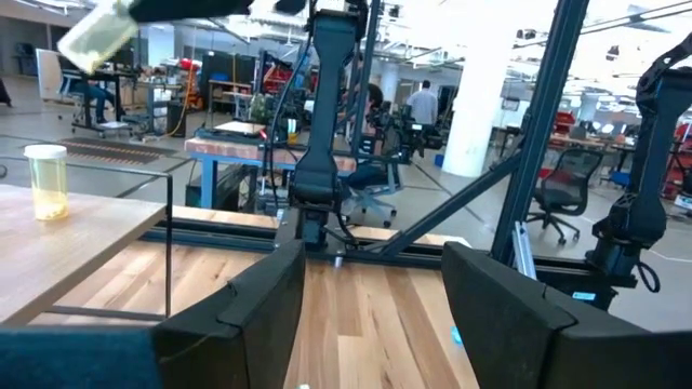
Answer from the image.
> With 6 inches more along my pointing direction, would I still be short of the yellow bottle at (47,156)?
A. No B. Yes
B.
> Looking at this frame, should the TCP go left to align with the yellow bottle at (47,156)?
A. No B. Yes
B.
